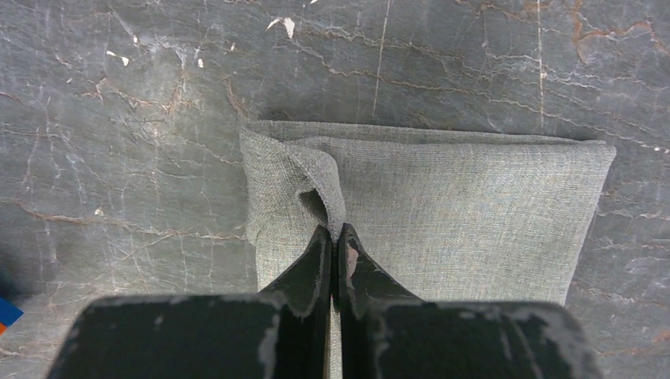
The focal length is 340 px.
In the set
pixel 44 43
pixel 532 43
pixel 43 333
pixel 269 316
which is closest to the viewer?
pixel 269 316

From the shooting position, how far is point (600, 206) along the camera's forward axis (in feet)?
0.665

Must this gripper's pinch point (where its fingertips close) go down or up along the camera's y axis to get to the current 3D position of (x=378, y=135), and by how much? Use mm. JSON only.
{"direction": "up", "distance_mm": 46}

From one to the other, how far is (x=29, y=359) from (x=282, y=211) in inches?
6.65

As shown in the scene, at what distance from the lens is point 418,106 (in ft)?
0.554

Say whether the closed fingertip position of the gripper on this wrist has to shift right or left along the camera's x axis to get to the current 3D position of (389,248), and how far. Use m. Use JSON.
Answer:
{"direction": "right", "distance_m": 0.029}

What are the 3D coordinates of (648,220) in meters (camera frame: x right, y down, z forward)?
(0.192, 0.019, 0.211)

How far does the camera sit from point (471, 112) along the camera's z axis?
17.3cm

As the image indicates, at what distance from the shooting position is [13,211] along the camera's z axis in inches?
6.38

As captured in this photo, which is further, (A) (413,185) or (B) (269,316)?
(A) (413,185)

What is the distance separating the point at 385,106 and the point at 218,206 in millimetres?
97

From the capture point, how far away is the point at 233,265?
0.186m

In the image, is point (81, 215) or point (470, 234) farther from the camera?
point (470, 234)

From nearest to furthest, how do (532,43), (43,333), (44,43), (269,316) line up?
1. (269,316)
2. (44,43)
3. (532,43)
4. (43,333)

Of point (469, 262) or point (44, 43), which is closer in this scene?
point (44, 43)

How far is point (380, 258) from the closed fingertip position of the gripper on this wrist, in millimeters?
56

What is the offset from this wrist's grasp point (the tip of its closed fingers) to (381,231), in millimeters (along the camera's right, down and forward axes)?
(24, 4, 40)

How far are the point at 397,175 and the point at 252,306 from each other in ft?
0.494

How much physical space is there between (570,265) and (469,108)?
4.89 inches

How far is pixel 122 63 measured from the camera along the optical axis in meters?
0.146

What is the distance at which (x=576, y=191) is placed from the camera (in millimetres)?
191

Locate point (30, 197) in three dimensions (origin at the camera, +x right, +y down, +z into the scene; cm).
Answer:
(-14.8, 0.3, 16.1)

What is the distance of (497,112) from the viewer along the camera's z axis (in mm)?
175

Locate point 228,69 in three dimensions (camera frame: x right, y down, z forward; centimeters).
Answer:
(-5.0, -5.4, 15.3)

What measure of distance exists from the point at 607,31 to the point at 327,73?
141 mm

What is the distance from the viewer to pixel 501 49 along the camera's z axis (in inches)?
6.46

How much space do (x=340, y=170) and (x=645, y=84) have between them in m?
0.168
